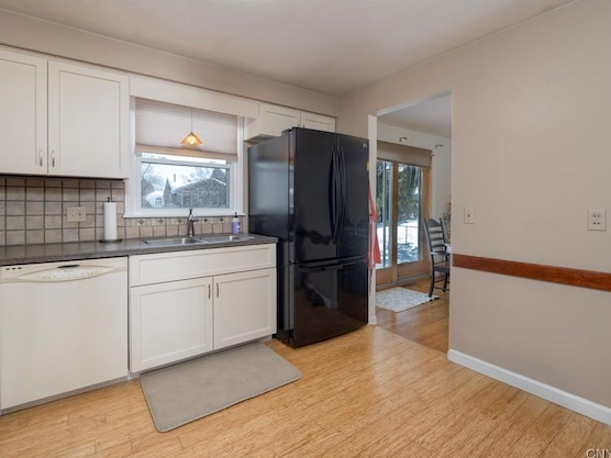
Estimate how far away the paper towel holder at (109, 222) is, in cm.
251.4
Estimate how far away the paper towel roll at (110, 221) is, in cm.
246.1
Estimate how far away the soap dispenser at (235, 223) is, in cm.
316.2
